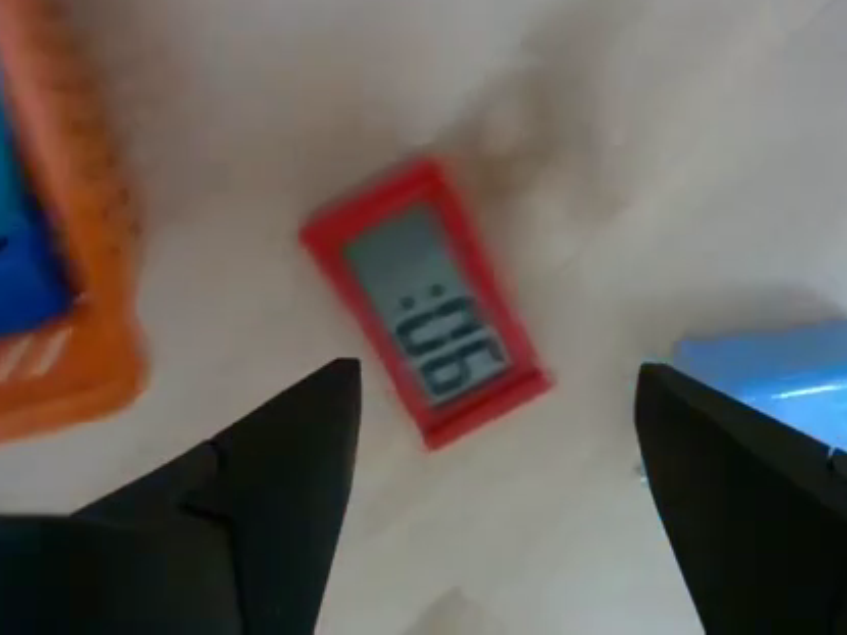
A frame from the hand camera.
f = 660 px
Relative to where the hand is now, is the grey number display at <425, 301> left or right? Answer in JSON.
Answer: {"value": "left"}
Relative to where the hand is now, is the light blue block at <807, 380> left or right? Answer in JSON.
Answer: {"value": "right"}
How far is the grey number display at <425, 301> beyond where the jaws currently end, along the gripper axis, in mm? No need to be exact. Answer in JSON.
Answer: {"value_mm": 46}
